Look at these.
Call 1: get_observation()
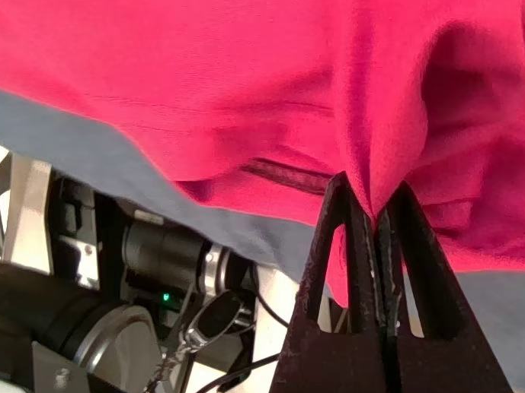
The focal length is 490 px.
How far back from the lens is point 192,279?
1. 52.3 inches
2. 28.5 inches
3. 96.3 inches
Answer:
2
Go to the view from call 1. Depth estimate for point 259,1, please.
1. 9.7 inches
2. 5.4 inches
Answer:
2
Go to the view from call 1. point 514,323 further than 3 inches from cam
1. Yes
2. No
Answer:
1
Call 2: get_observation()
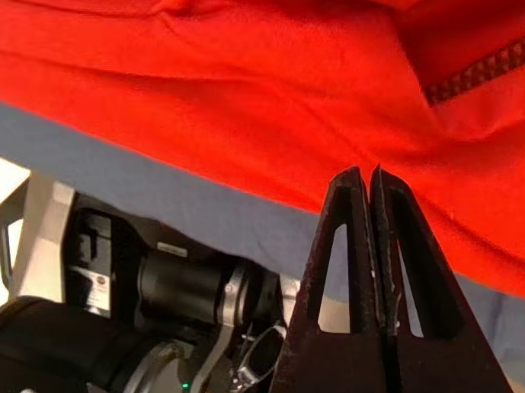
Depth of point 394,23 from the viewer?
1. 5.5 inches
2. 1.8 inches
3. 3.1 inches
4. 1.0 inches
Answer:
1
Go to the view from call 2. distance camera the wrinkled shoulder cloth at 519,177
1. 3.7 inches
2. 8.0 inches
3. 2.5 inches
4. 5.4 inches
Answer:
4
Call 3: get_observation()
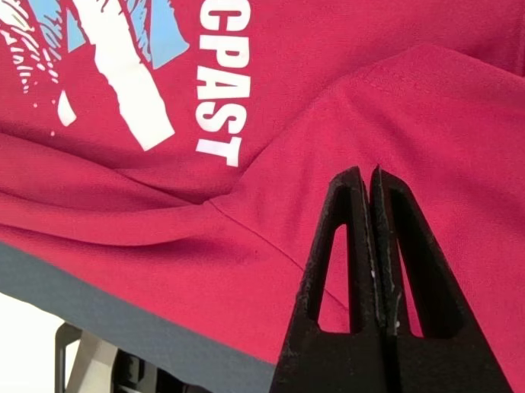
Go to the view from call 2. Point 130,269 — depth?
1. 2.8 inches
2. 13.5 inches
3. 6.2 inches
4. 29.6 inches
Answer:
4
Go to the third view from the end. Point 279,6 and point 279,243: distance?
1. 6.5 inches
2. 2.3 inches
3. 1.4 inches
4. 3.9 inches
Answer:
4
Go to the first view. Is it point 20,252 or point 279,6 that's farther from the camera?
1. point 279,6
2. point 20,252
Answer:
2
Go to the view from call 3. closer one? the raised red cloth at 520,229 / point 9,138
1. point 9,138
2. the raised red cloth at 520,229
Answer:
2
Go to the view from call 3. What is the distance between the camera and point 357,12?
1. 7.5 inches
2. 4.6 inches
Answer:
1
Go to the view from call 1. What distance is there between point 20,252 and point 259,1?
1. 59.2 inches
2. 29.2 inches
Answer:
2
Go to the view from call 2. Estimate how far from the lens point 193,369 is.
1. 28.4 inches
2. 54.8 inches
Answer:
1
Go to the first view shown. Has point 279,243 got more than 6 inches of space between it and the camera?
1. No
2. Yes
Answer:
2
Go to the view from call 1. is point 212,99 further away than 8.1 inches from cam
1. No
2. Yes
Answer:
1
